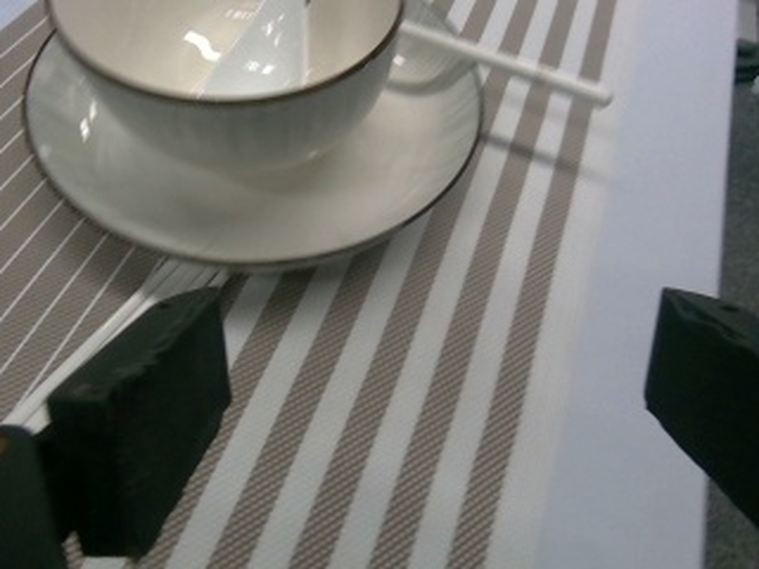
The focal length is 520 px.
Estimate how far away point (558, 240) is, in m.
0.222
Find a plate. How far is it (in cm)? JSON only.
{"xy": [297, 216], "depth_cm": 20.6}
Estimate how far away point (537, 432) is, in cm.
18.2
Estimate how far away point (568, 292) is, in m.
0.210
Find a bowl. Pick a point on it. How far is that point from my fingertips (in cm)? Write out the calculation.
Where the fingertips would meet: pixel (431, 313), depth ≈ 11.2 cm
Bowl: pixel (238, 79), depth ≈ 20.3 cm
Ahead = object depth − fingertip depth = 20.3 − 11.2 = 9.1 cm
Right of the fingertips ≈ -6.9 cm
Down from the fingertips ≈ -8.7 cm
Distance = √(ahead² + right² + down²) = √(9.1² + (-6.9)² + (-8.7)²) = 14.4 cm
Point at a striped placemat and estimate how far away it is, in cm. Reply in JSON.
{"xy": [375, 468], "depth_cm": 17.1}
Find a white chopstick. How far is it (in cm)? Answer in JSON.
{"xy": [568, 84], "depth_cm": 21.4}
